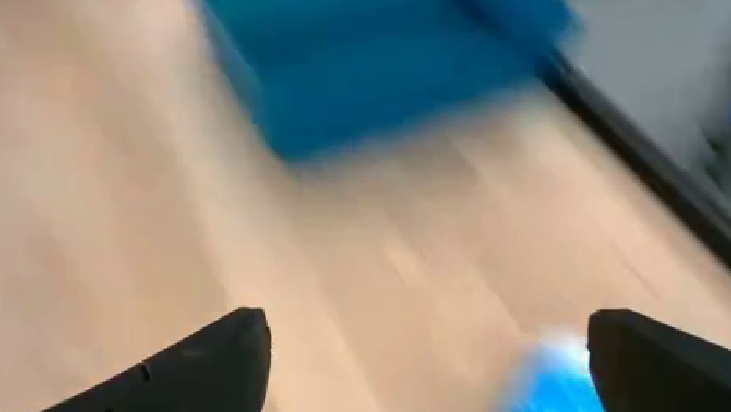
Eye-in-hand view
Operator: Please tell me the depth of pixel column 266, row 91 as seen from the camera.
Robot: Around 292 mm.
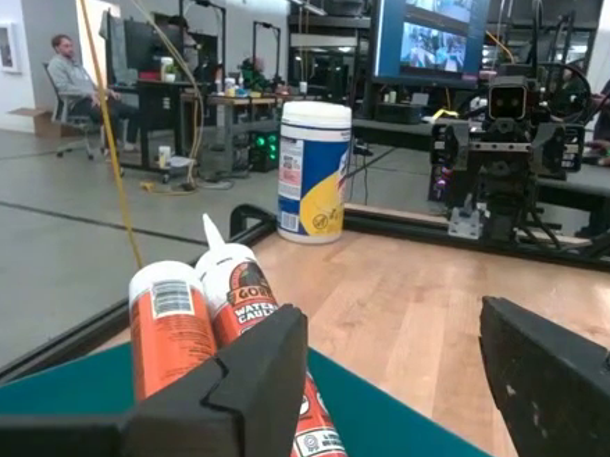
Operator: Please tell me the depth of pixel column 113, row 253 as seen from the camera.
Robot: Around 2837 mm.
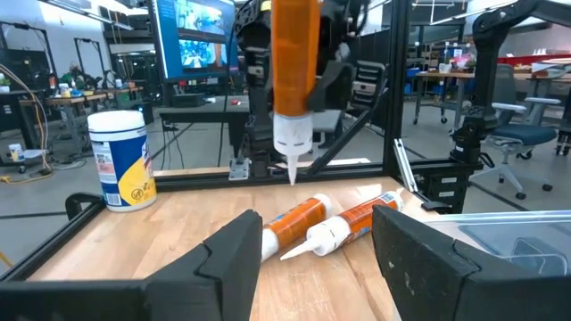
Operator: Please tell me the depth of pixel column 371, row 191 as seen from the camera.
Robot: Around 712 mm.
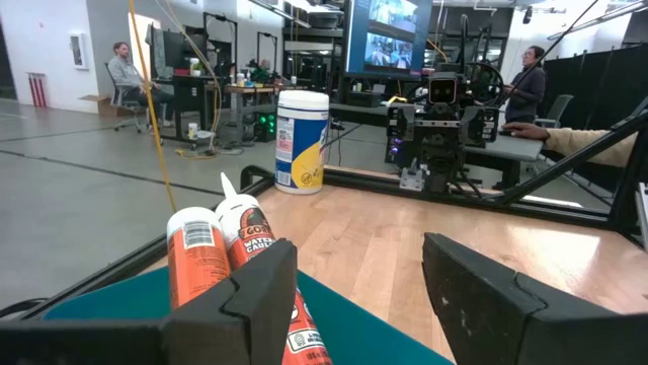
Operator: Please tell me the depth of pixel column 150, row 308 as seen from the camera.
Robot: Around 315 mm.
